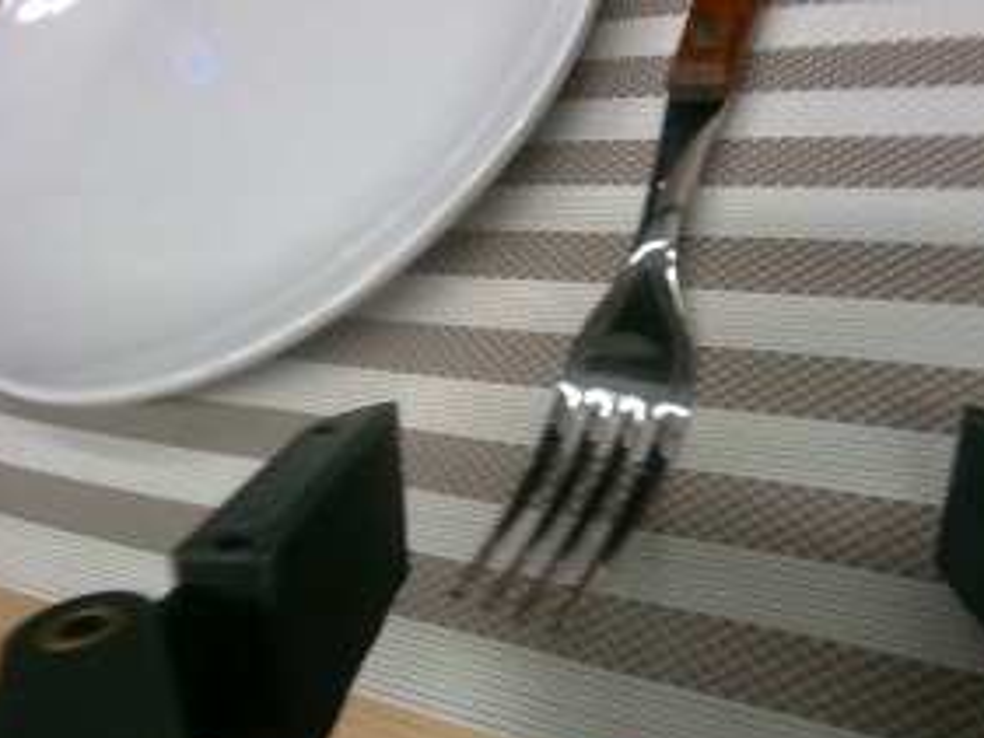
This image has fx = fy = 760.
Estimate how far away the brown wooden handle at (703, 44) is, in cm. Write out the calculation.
True size: about 1.3 cm
Opposite edges: (682, 39), (743, 55)
Apparent size = sqrt((743 - 682)^2 + (55 - 39)^2) = 63 px
Distance from the camera = focal length * true size / apparent size = 760 * 1.3 / 63 = 15.7 cm
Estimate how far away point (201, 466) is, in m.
0.162
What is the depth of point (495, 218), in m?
0.161
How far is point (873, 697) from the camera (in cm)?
10.7
